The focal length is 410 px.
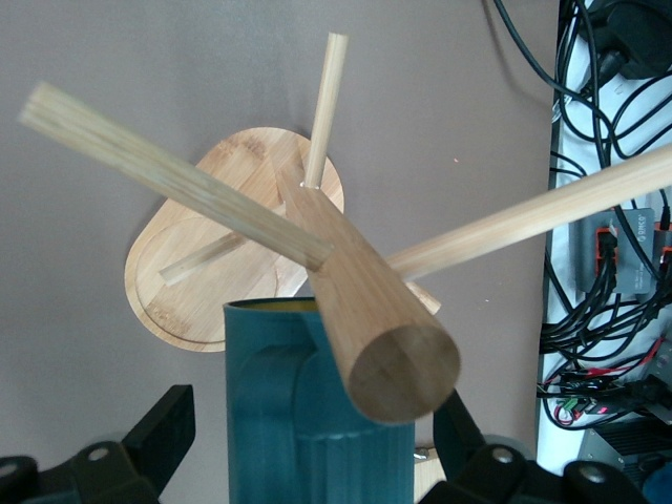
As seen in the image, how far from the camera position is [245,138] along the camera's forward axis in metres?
0.32

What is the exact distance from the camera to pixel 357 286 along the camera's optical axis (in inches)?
3.85

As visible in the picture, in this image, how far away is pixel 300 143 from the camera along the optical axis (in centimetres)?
33.3

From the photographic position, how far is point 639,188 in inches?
3.83

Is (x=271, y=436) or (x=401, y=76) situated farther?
(x=401, y=76)

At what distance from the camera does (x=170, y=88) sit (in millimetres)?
313

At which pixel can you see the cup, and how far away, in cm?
[306, 421], 12.1 cm

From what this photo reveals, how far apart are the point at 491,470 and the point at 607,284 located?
363 mm

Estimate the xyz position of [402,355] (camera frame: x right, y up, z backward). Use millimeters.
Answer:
(12, -19, -79)

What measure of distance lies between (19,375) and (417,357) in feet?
1.38

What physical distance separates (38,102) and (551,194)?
0.382 feet

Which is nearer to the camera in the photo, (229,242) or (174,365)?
(229,242)

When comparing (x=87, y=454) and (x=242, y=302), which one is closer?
(x=87, y=454)

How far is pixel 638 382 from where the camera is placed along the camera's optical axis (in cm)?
50.0

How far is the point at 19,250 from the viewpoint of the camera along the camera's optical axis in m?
0.33

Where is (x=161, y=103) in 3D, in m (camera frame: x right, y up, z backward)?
(-0.139, 0.119, -0.315)

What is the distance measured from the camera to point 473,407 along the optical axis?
1.580ft

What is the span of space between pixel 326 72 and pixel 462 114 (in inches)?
8.37
